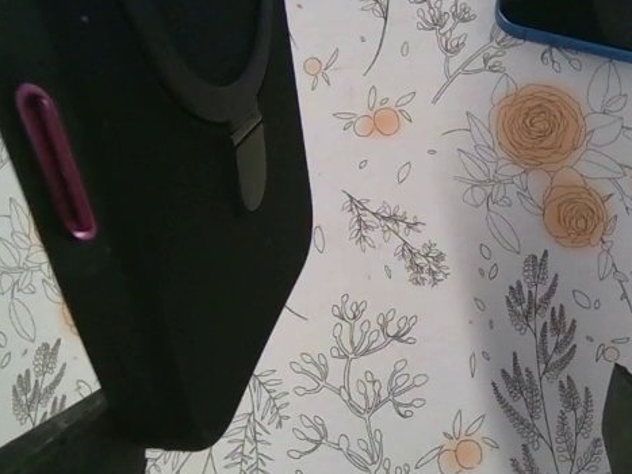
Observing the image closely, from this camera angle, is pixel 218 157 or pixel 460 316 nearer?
pixel 218 157

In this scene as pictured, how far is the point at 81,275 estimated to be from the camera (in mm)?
75

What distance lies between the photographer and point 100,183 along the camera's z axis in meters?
0.070

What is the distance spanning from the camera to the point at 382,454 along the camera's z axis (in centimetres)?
22.5

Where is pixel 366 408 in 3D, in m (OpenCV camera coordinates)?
(0.020, 0.066, 0.229)

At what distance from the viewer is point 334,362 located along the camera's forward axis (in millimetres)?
234

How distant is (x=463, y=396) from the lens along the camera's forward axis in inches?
8.82

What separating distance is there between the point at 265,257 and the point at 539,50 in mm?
190

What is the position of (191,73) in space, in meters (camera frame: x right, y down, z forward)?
(-0.017, -0.023, 0.082)

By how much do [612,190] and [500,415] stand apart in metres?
0.102

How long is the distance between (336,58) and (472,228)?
0.318ft

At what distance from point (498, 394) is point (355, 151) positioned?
11.5 centimetres

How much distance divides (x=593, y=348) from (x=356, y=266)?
0.099 metres

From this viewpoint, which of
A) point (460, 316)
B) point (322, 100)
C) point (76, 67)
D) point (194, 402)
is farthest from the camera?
point (322, 100)

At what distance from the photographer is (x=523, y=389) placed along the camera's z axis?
221 mm

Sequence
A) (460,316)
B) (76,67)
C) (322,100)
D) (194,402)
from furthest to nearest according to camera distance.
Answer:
(322,100), (460,316), (194,402), (76,67)

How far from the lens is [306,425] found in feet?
0.758

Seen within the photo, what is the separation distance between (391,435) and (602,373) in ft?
0.280

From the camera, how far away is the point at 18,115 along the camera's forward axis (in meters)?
0.066

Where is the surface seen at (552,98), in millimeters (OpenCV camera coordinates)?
(102, -60, 239)

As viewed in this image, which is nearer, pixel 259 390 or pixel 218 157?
pixel 218 157

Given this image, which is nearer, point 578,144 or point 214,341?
point 214,341

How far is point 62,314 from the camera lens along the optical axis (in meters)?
0.255
